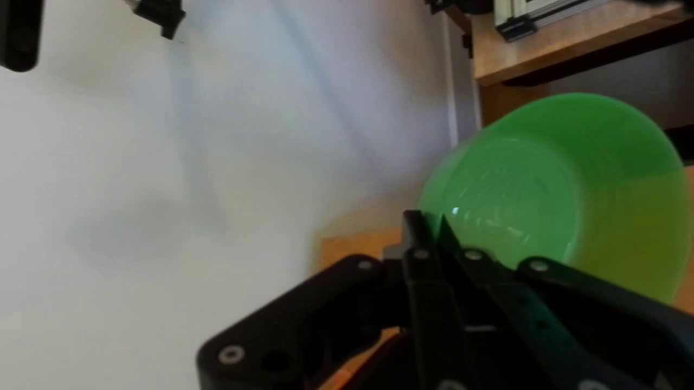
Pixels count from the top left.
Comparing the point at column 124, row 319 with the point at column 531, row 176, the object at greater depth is the point at column 124, row 319.
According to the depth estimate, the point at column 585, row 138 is 19 centimeters from the camera.
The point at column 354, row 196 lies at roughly 79 centimeters from the camera.
